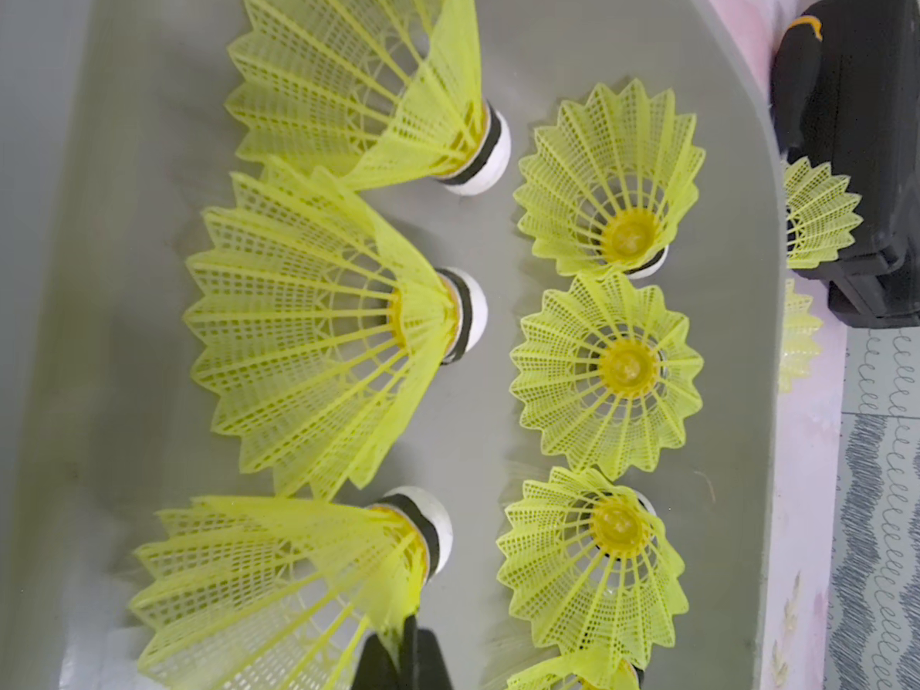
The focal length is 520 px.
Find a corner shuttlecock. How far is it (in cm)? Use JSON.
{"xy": [607, 360], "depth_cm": 20.7}
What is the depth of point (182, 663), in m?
0.119
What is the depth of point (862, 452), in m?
0.579
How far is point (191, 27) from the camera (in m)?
0.115
